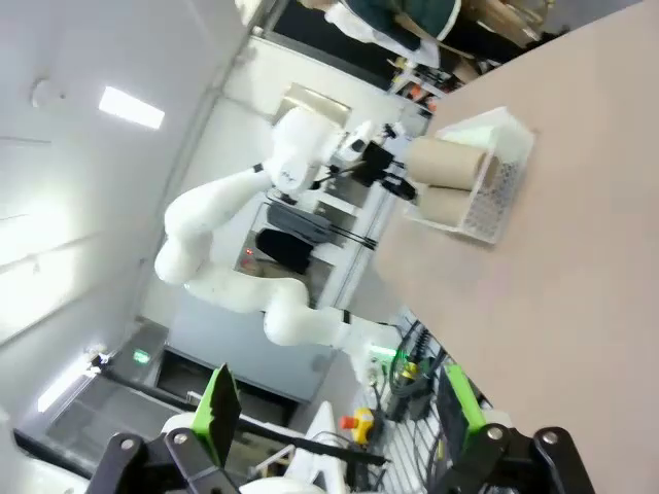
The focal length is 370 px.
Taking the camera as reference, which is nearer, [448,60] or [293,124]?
[293,124]

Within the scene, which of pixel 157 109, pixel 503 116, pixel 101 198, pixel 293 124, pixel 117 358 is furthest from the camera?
pixel 117 358

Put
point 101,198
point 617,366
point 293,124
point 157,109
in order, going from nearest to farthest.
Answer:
point 617,366
point 293,124
point 101,198
point 157,109

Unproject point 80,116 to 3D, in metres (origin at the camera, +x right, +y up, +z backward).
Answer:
(-1.455, 0.840, -1.730)

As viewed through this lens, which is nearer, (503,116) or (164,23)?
(503,116)

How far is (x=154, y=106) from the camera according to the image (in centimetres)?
261.1

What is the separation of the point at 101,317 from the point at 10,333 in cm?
140.5

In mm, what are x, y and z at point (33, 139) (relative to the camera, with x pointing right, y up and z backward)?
(-1499, 614, -1394)

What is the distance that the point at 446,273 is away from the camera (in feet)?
2.17

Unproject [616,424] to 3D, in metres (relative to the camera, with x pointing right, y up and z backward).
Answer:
(0.239, -0.137, -0.227)

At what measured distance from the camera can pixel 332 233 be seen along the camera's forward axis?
4.04m

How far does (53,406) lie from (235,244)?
8.184 ft

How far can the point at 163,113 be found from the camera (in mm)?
2797

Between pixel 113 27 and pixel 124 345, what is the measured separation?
323.8 centimetres

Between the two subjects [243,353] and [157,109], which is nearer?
[157,109]

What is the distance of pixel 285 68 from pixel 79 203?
269.3 centimetres

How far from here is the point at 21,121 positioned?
1.24 metres

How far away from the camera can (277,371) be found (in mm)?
4074

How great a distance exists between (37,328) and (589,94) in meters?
2.90

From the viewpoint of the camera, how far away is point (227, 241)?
398.8 cm

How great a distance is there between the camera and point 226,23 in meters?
3.04

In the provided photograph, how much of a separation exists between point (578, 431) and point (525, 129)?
43.8 cm

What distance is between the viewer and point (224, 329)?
12.954 ft
